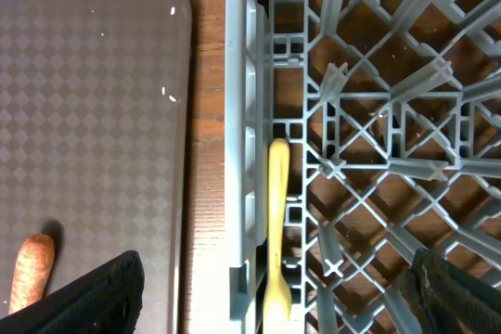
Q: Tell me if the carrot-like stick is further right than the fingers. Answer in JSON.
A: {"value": false}
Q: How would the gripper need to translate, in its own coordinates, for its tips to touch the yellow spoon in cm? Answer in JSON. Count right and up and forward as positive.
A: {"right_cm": 0.4, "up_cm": -11.3, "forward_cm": 9.0}
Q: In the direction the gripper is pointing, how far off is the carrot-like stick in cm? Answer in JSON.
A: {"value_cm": 12.8}
